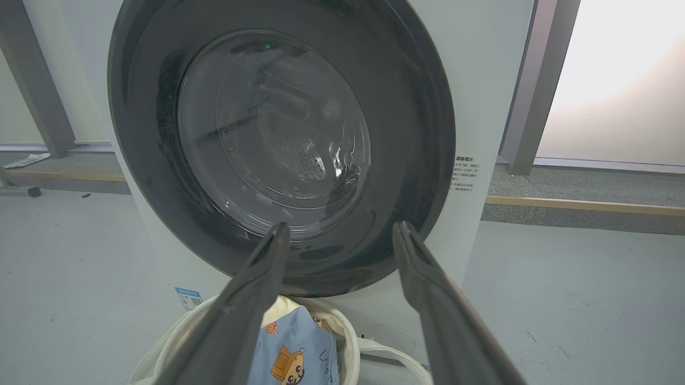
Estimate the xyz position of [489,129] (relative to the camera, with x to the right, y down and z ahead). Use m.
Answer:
(0.181, -0.074, 0.311)

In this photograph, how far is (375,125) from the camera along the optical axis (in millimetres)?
317

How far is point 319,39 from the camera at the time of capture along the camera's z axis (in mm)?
293

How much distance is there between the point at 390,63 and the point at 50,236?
1.529 m

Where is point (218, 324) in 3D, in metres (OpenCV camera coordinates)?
(-0.030, 0.033, 0.063)

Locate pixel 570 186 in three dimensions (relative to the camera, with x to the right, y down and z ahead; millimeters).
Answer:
(969, -20, 1060)

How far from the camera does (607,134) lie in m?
1.126

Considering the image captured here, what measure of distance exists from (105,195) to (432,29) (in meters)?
1.822

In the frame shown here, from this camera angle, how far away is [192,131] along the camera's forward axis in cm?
41.5

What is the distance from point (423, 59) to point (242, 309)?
269 mm

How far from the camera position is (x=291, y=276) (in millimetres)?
430

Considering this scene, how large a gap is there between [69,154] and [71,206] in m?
0.681

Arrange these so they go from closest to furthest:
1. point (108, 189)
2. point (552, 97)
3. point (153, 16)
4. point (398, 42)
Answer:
point (398, 42) < point (153, 16) < point (552, 97) < point (108, 189)

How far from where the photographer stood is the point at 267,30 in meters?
0.313

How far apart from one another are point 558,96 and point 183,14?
1.400m

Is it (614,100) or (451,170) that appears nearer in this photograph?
(451,170)

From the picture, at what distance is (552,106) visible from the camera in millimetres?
1118

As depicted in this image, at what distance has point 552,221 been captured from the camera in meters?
1.007

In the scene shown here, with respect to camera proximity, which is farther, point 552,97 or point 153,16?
point 552,97

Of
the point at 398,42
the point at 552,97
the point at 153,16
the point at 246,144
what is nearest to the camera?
the point at 398,42

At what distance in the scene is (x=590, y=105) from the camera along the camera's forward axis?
108.9 cm

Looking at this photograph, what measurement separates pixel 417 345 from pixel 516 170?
1.014 m

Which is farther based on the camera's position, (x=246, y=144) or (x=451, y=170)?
(x=246, y=144)
